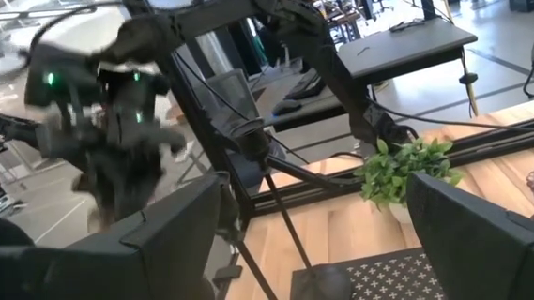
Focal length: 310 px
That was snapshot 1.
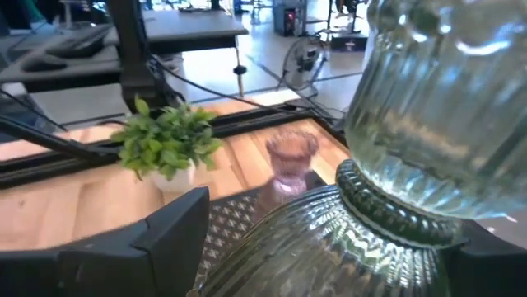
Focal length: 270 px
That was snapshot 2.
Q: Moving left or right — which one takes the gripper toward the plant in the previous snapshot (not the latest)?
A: right
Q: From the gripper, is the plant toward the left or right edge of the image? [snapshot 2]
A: left
